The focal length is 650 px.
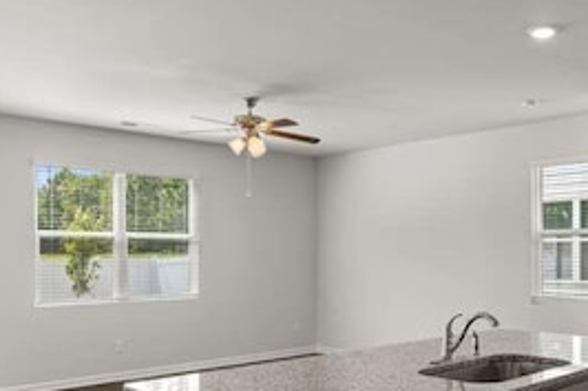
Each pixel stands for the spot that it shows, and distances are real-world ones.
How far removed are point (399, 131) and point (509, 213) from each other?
1.48 metres

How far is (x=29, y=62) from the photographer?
4.90m

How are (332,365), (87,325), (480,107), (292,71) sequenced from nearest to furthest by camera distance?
(332,365)
(292,71)
(480,107)
(87,325)

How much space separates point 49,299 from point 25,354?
0.57 m

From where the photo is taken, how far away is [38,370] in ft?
22.0

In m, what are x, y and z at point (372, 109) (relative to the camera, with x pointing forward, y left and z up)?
(6.02, -0.75, 0.77)

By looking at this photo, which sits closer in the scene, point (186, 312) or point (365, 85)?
point (365, 85)

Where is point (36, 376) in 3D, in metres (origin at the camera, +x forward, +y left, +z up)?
(6.70, 2.45, -1.80)

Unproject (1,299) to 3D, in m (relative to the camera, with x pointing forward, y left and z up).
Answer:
(6.57, 2.68, -1.01)

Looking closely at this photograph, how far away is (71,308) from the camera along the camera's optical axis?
273 inches

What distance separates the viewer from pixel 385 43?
417 centimetres

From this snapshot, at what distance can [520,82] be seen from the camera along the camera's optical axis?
194 inches

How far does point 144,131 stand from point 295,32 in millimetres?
3663

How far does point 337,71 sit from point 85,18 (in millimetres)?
1708

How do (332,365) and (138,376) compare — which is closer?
(332,365)

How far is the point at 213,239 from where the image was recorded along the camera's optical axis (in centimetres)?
800

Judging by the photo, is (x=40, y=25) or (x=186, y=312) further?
(x=186, y=312)

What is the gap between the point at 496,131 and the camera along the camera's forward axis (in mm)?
6769

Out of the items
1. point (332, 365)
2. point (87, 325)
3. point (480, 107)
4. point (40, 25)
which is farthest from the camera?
point (87, 325)

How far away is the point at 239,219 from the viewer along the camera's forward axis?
8243 millimetres

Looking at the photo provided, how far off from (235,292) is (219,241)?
25.9 inches

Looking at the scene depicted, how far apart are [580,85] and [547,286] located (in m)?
2.16

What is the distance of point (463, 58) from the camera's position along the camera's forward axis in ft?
14.4
